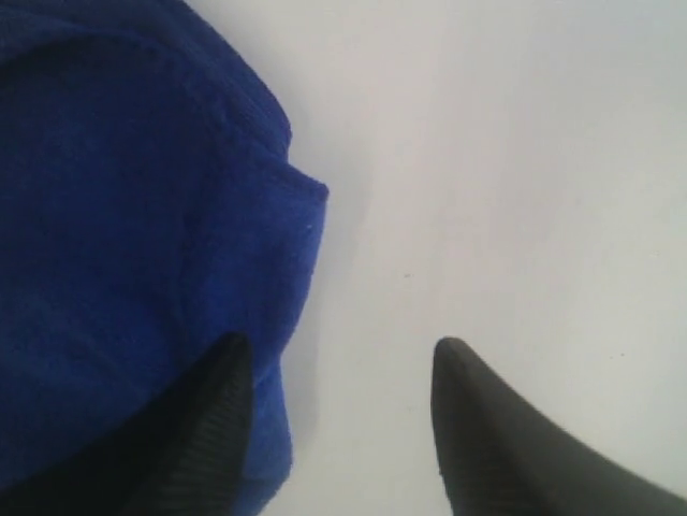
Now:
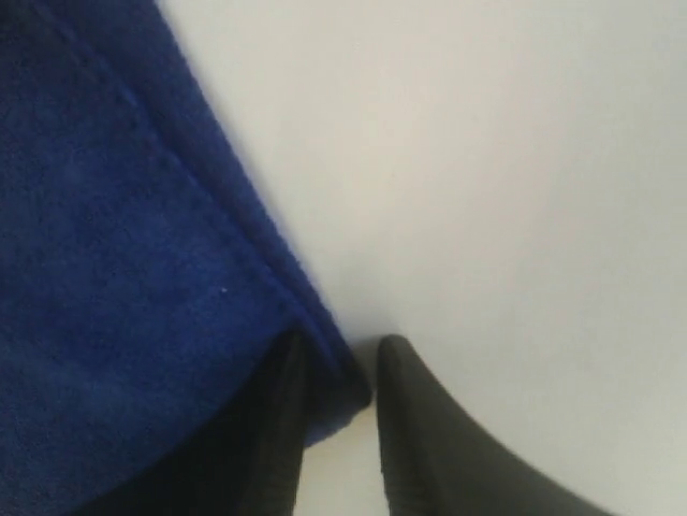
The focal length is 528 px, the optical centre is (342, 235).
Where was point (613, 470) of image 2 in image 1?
[346, 400]
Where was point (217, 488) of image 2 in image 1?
on the gripper
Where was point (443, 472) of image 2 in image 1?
on the gripper
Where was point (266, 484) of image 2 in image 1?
on the gripper
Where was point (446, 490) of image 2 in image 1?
on the gripper
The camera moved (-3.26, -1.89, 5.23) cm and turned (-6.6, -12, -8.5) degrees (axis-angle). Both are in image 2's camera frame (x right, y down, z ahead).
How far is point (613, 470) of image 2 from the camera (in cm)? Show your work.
In image 1: (346, 400)
Lens distortion: small
Without the rotation = (346, 400) rotated by (6.6, 12, 8.5) degrees = (436, 345)
Disparity in x = 436 − 613 = -177 px
Pixels from centre = 436 − 342 = 94 px
Depth = (focal length × move right − pixels from centre × move ahead) ÷ disparity = (528 × (-3.26) − 94 × 5.23) ÷ (-177) = (-1721.28 − 491.62) ÷ (-177) = -2212.9 ÷ (-177) = 12.5 cm
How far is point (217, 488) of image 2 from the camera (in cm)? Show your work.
In image 1: it moves with the camera, so can't triangulate
Depth ≈ 6.3 cm
